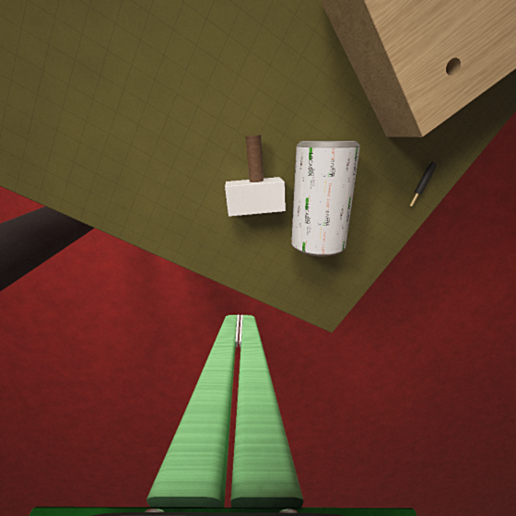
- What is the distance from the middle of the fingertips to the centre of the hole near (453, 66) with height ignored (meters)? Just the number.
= 0.244
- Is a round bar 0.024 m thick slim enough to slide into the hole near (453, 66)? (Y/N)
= N
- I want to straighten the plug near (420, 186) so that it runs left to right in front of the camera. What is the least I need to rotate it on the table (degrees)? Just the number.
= 73
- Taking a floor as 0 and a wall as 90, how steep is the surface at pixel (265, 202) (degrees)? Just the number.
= 0
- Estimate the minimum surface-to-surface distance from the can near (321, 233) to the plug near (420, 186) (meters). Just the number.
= 0.098
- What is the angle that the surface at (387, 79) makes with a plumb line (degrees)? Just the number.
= 0
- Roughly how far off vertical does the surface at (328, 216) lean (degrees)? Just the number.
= 86
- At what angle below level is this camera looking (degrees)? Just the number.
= 65
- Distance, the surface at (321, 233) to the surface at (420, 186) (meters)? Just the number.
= 0.159
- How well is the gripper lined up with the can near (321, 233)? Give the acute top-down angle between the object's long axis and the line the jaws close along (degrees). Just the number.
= 88
